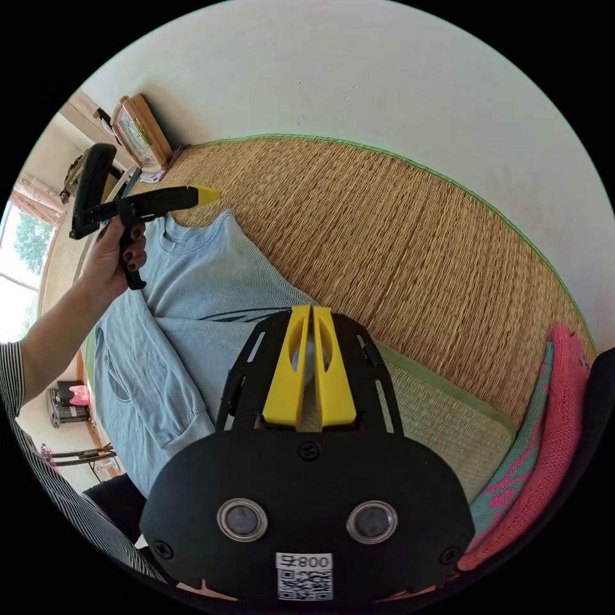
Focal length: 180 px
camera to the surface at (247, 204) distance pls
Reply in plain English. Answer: Around 25.5 cm.
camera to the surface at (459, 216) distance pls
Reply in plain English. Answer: Around 18.1 cm.
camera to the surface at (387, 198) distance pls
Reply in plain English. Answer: Around 20.4 cm.
